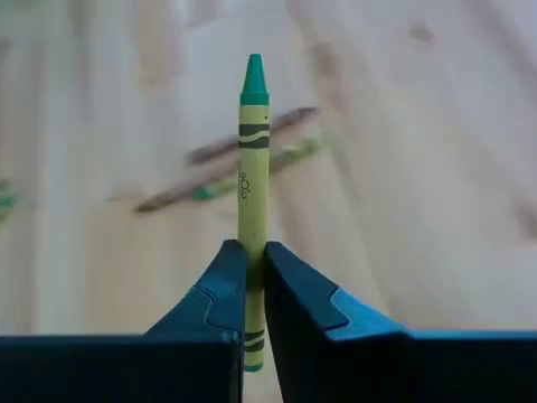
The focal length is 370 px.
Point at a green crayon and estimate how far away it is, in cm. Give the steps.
Position in the image: (254, 115)
Opposite edges: (248, 371), (256, 54)
Apparent size = √((256 − 248)² + (371 − 54)²) = 317 px
Physical size ≈ 8.5 cm
Distance = focal length × physical size / apparent size = 370 × 8.5 / 317 = 9.9 cm
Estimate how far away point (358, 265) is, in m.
0.20
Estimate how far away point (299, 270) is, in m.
0.09
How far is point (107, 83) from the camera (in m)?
0.32
